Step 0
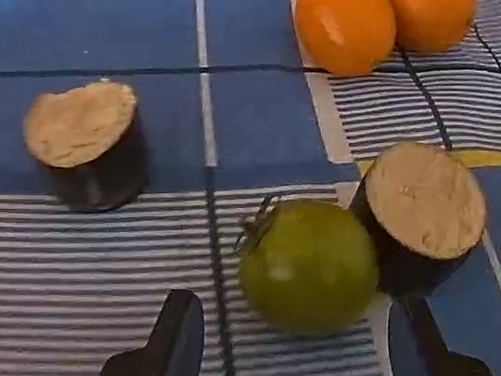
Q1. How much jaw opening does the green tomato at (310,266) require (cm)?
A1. 3.3 centimetres

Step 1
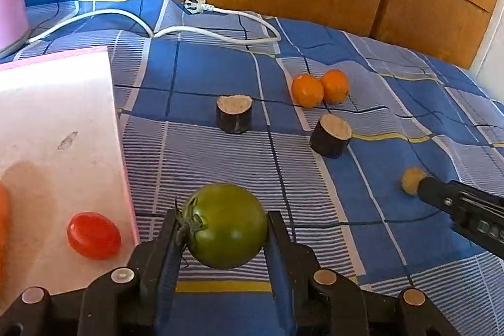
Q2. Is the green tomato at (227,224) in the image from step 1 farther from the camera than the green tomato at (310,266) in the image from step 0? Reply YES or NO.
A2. NO

